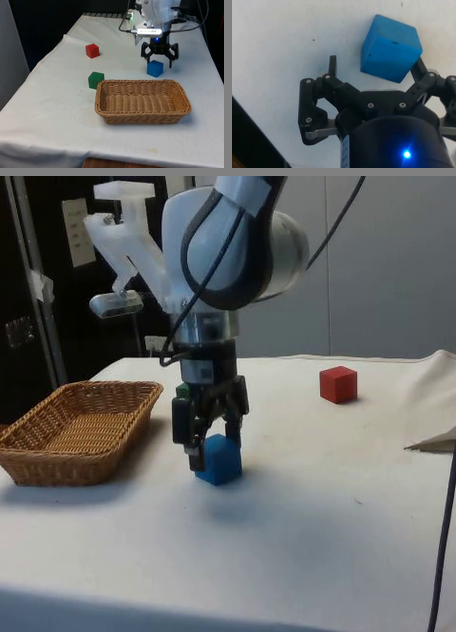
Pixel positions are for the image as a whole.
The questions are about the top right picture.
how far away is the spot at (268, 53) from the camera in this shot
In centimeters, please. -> 29.7cm
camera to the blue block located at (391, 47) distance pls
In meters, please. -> 0.197m
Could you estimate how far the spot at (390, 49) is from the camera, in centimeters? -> 19.8cm
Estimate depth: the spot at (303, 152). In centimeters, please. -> 47.9cm
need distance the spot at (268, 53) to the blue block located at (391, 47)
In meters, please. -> 0.180m
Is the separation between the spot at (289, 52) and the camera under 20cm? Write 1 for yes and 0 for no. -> 0
